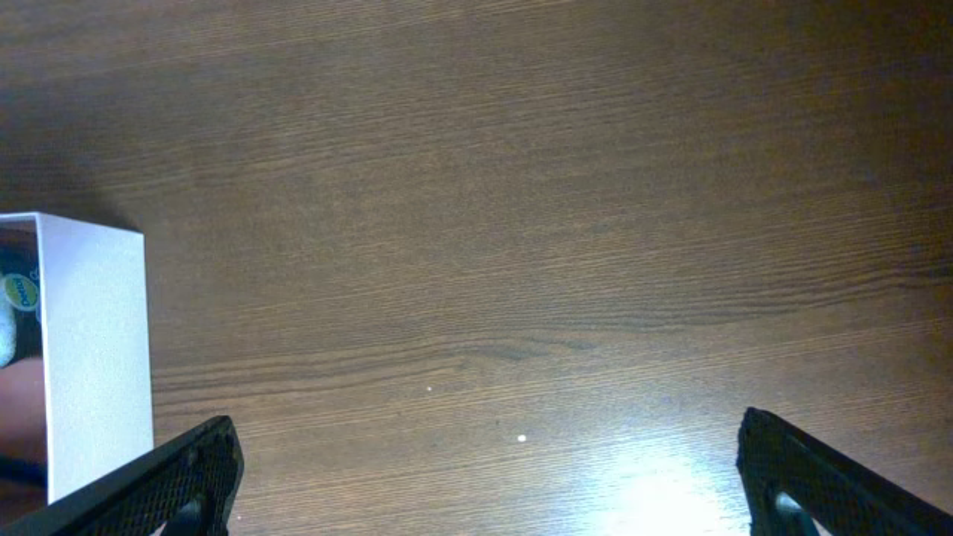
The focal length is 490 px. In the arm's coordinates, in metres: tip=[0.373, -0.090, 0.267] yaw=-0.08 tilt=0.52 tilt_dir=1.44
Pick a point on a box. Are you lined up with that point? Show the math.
Box: at (97, 389)
Going straight down, the gripper lands at: (461, 344)
Error right in the image ≈ -0.234 m
Error up in the image ≈ -0.027 m
Image right, in the arm's axes = (cos(yaw), sin(yaw)) = (cos(-0.08), sin(-0.08)) = (0.997, -0.080)
Image up, in the arm's axes = (-sin(yaw), cos(yaw)) = (0.080, 0.997)
Move = error right × image right + error up × image up = -0.234 × (0.997, -0.080) + (-0.027) × (0.080, 0.997) = (-0.235, -0.008) m
Goal = tip + move = (0.373, -0.090) + (-0.235, -0.008) = (0.138, -0.098) m
Length of the move = √((-0.235)² + (-0.008)²) = 0.235 m
Lined up (within 0.02 m)? 0.235 ≥ 0.02, so no
